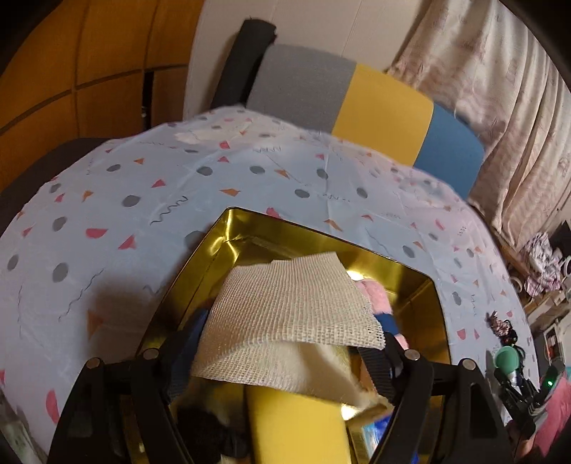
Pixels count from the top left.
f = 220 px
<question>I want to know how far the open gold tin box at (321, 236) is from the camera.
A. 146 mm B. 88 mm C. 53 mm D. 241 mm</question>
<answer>D. 241 mm</answer>
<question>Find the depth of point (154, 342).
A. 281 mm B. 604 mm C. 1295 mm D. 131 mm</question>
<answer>D. 131 mm</answer>
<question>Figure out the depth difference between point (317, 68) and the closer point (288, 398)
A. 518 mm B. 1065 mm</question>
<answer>A. 518 mm</answer>
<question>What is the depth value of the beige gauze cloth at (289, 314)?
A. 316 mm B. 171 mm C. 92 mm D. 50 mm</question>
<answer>C. 92 mm</answer>
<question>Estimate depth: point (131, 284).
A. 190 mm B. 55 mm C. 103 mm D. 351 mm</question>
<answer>A. 190 mm</answer>
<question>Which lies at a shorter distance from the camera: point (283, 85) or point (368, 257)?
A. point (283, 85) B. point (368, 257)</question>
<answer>B. point (368, 257)</answer>
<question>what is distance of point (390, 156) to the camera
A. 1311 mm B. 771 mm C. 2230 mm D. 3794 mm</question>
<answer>B. 771 mm</answer>
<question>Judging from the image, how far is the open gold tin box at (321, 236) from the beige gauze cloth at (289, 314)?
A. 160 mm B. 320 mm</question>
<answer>A. 160 mm</answer>
